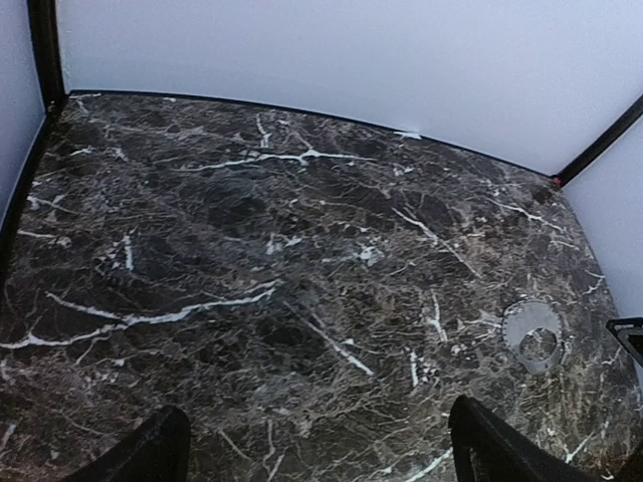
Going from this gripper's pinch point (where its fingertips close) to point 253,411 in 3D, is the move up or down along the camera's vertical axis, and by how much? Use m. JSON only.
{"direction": "down", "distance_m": 0.093}

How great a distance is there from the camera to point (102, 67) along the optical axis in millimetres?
387

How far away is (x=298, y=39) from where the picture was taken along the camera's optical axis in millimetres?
423

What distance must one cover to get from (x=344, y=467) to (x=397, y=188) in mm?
371

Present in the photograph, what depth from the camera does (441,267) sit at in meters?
0.439

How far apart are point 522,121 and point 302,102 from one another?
48.0 centimetres

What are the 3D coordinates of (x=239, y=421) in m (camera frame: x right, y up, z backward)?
(-0.063, -0.153, -0.264)

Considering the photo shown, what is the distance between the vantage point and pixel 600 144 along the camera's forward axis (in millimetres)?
688

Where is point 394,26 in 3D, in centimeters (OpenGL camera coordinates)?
(11.7, 31.0, -42.0)

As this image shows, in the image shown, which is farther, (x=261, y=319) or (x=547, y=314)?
(x=547, y=314)

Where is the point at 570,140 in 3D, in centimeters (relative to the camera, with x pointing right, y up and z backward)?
(66.0, 26.3, -68.8)

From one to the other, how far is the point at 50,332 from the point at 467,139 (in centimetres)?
75.0

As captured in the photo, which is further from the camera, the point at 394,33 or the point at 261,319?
the point at 394,33

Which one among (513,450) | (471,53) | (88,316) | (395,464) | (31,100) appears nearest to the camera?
(513,450)

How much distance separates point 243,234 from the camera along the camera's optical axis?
1.186 feet

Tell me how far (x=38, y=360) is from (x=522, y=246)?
70.2cm

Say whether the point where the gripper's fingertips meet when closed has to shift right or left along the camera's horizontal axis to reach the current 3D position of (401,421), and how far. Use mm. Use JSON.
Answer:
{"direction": "right", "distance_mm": 87}

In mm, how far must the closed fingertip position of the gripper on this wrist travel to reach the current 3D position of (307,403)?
221

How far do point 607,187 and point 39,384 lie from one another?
1.174 metres

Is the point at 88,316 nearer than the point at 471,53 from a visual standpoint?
Yes

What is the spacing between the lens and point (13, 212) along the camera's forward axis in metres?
0.274

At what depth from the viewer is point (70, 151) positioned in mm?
333

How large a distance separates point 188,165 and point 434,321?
1.138 feet

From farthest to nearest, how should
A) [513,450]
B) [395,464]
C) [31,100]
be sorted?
[31,100] > [395,464] > [513,450]

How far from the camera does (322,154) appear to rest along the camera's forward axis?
0.469 meters

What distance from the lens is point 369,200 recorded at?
45.4cm

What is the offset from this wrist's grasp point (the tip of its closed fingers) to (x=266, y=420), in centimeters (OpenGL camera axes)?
(-4.3, -10.1, -18.0)
